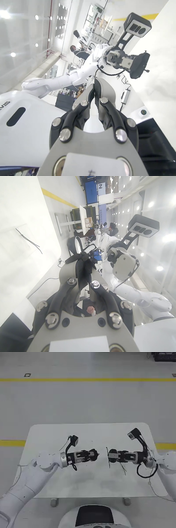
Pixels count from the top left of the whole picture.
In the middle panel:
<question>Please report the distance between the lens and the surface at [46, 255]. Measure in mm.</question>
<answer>445 millimetres</answer>
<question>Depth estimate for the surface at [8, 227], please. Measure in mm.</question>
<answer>262 millimetres</answer>
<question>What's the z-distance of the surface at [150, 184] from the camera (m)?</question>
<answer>4.242 metres</answer>
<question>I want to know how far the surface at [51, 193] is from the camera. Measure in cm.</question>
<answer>173.1 centimetres</answer>
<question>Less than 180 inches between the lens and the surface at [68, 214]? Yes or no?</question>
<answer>Yes</answer>
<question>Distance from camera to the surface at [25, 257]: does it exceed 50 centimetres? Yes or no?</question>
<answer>No</answer>
